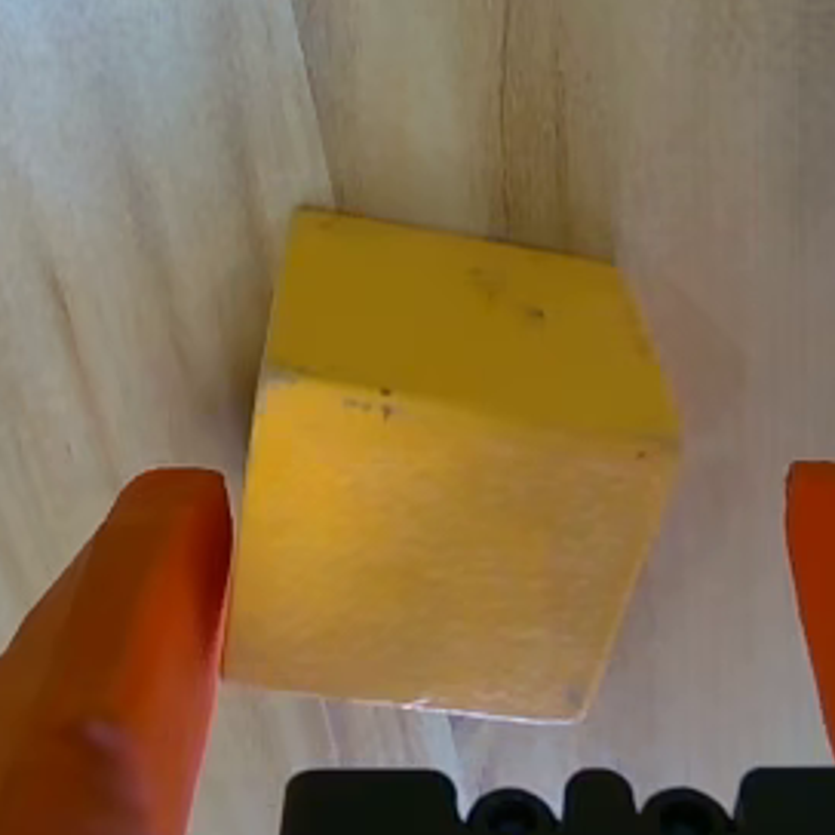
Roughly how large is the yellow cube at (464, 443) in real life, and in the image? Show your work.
Real span ≈ 5.3 cm
Opposite edges: (421, 705), (498, 242)
Span in pixels = sqrt((498 - 421)^2 + (705 - 242)^2) = 469 px
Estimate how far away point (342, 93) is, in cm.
13.3
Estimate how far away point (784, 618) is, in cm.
17.7
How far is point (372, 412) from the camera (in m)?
0.108
